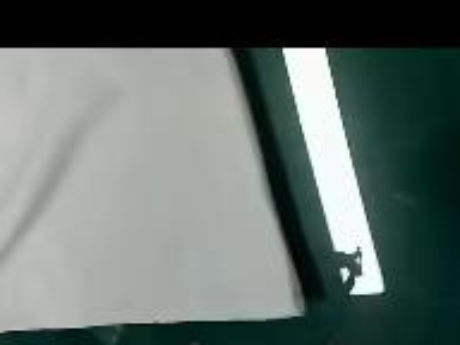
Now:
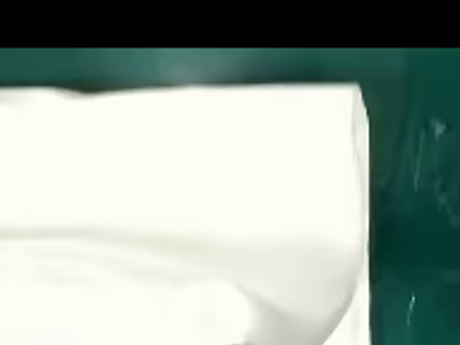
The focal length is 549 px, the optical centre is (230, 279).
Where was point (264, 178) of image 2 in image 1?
out of view
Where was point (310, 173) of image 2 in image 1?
out of view
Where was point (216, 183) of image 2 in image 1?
out of view
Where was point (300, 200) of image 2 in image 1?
out of view
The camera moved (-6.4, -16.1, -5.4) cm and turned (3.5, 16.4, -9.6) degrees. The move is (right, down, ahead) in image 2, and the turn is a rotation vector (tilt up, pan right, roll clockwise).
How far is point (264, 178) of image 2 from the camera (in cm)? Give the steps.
In image 1: out of view, so can't triangulate
Depth ≈ 19.6 cm
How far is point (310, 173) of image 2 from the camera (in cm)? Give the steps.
In image 1: out of view, so can't triangulate
Depth ≈ 19.5 cm
